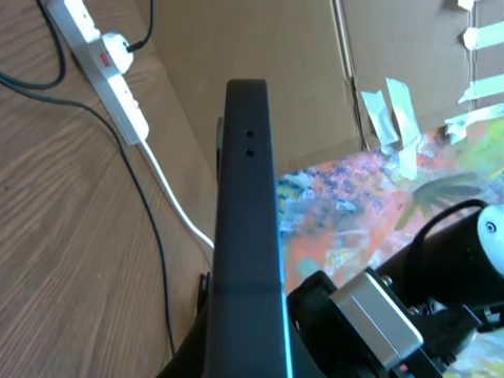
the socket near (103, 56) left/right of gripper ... left
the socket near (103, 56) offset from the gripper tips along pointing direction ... 15.6 in
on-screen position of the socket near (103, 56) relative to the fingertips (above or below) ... above
